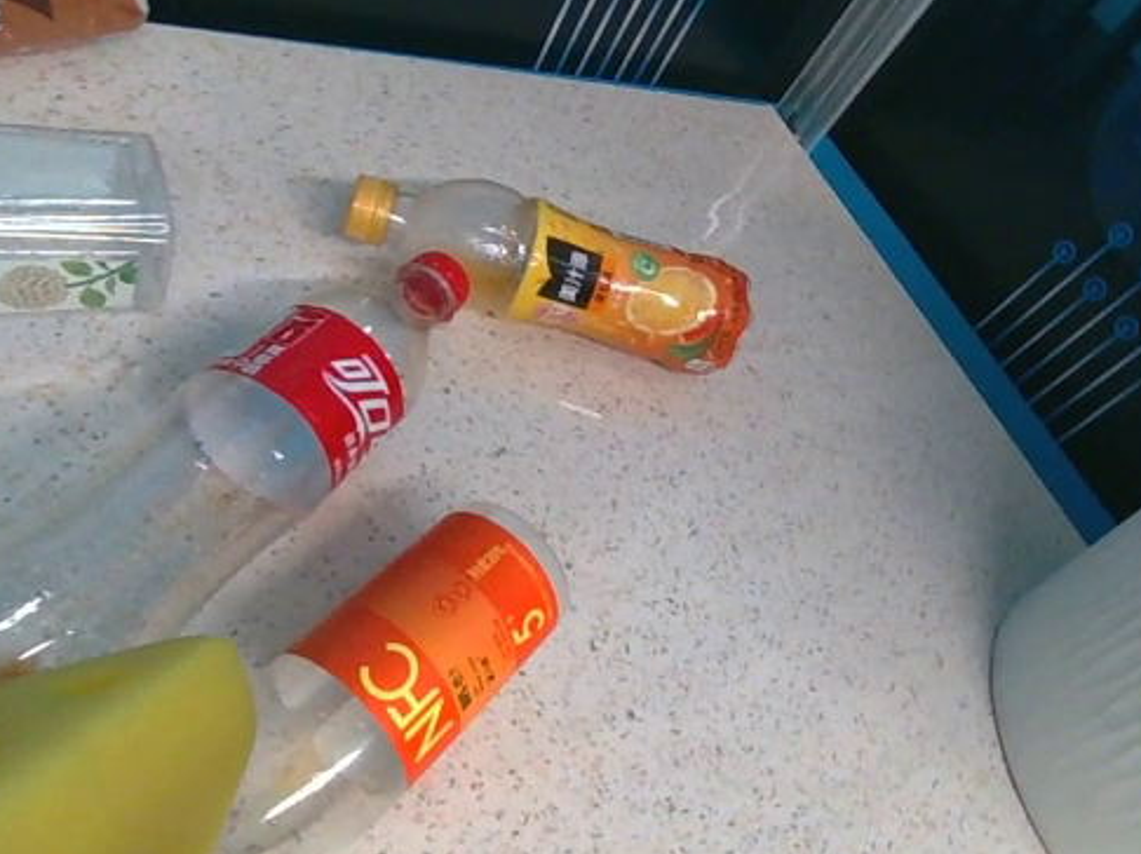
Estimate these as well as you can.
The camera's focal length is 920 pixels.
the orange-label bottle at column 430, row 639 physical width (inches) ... 2.9
